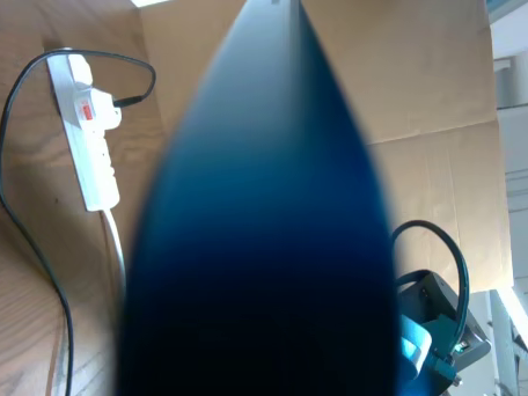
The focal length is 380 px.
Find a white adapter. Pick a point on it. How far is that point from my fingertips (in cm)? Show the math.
Where the fingertips would meet: at (270, 341), depth ≈ 9.5 cm
White adapter: at (90, 115), depth ≈ 46.0 cm
Forward = object depth - fingertip depth = 46.0 - 9.5 = 36.5 cm
Right of the fingertips ≈ -22.5 cm
Down from the fingertips ≈ -14.8 cm
Distance = √(forward² + right² + down²) = √(36.5² + (-22.5)² + (-14.8)²) = 45.4 cm
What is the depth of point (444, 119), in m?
0.863
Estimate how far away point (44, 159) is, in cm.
42.9
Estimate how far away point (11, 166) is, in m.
0.371
